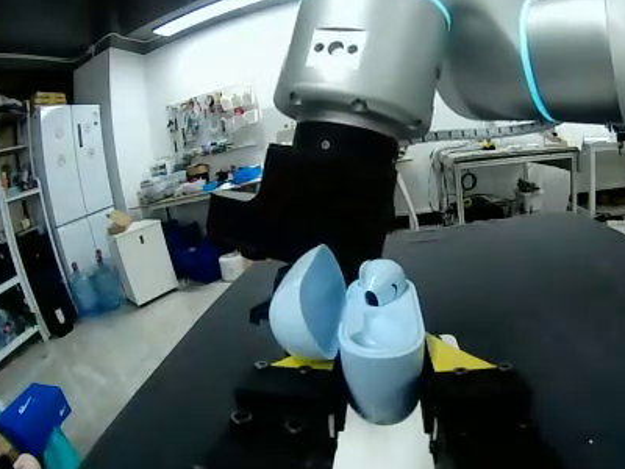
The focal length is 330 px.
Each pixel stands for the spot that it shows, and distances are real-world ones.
The estimated distance from the spot at (x=182, y=49) to the spot at (x=158, y=118) is 0.83 m.
Measured from the camera, the closer of the spot at (x=158, y=118) and the spot at (x=542, y=422) is the spot at (x=542, y=422).
The spot at (x=516, y=210) and the spot at (x=157, y=135) sit about 3.90 m from each other.
Out of the spot at (x=516, y=210) and the spot at (x=157, y=135), closest to the camera is the spot at (x=516, y=210).
The spot at (x=182, y=49) has a depth from the camera of 3.16 m.
From the spot at (x=542, y=422) to the spot at (x=571, y=255) it is 0.32 m.
The spot at (x=571, y=255) and the spot at (x=116, y=208) differ in depth, and the closer of them is the spot at (x=571, y=255).
